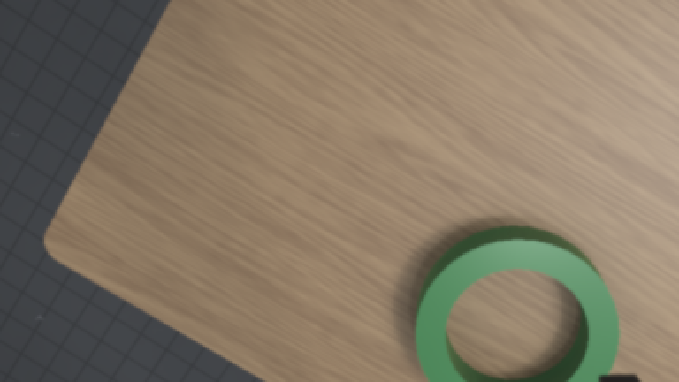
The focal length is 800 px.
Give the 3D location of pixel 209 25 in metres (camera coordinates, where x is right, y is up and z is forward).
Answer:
(-0.068, 0.087, 0.420)

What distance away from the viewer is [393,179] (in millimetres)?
430

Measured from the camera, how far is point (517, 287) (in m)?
0.438

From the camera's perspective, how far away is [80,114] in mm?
441

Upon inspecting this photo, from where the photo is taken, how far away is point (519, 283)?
1.434ft

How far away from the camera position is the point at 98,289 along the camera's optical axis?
18.40 inches

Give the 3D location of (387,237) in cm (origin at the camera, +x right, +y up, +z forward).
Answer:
(2.7, -2.6, 43.9)

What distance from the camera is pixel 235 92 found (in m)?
0.428

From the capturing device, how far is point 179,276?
18.07 inches

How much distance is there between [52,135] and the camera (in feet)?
1.464

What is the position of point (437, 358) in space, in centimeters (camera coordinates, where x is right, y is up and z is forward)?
(5.3, -9.0, 42.8)

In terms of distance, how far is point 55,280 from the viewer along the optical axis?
0.469 m
